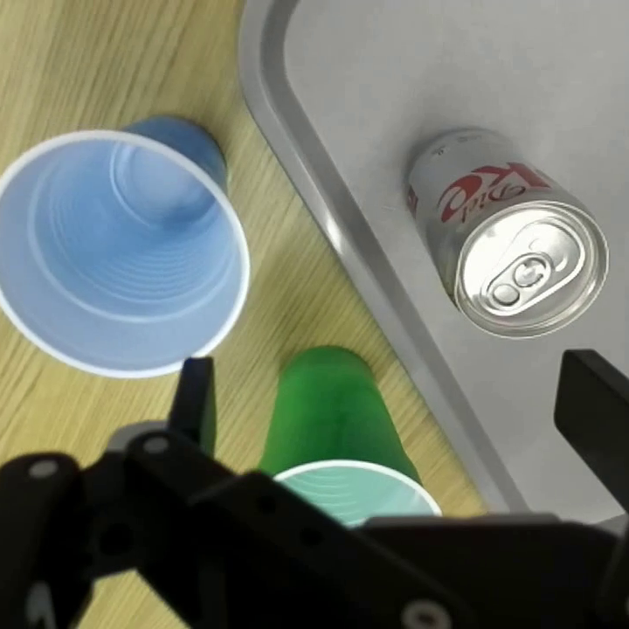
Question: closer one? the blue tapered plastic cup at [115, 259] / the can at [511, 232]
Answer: The can

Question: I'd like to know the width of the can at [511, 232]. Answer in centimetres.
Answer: 5.2 cm

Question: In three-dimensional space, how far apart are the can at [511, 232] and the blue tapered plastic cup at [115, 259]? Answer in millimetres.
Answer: 171 mm

